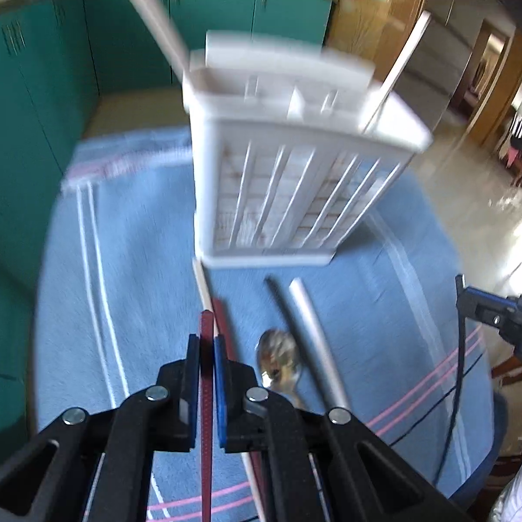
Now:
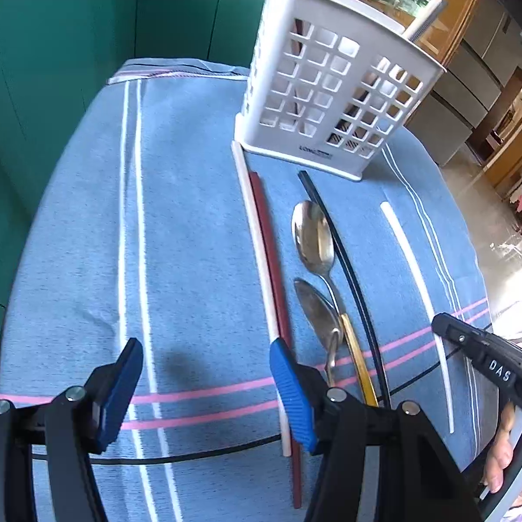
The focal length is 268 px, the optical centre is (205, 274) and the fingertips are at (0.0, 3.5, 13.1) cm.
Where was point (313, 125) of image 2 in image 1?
[272, 232]
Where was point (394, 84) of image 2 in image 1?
[367, 170]
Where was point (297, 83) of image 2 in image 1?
[246, 199]
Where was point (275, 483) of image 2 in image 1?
out of view
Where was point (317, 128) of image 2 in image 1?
[278, 232]
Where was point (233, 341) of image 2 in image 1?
[213, 463]
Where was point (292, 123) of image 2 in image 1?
[249, 235]
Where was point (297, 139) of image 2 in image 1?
[257, 248]
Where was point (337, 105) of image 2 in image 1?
[299, 206]
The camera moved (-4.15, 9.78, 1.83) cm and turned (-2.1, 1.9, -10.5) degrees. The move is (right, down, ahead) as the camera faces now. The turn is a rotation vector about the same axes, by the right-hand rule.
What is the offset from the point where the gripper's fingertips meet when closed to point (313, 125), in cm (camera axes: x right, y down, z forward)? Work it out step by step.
Same point in image 1: (272, 232)
Lens distortion: too large to triangulate
Depth ≈ 19.1 cm
Right of the camera ≈ 9.3 cm
Down from the camera ≈ -12.8 cm
From the fingertips = (right, down, depth) - fingertips = (9.3, -12.8, 19.1) - (0.0, 3.5, 13.1) = (9.3, -16.3, 6.0) cm
If I closed now, would that point be between the fingertips? no
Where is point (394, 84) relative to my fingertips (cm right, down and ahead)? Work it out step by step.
Same point in image 1: (367, 170)
Lens distortion: too large to triangulate
Depth ≈ 12.7 cm
Right of the camera ≈ 14.7 cm
Down from the camera ≈ -14.7 cm
From the fingertips = (right, down, depth) - fingertips = (14.7, -14.7, 12.7) - (0.0, 3.5, 13.1) = (14.7, -18.2, -0.4) cm
If I closed now, would that point be between the fingertips? no
